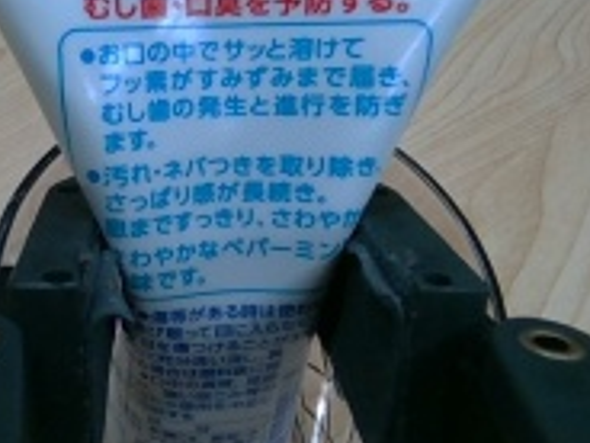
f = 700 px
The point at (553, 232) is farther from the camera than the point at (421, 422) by 175 mm.
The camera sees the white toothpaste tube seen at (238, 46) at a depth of 73 mm.
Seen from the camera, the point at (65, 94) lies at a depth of 72 mm.
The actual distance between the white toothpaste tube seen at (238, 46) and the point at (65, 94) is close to 19 mm.
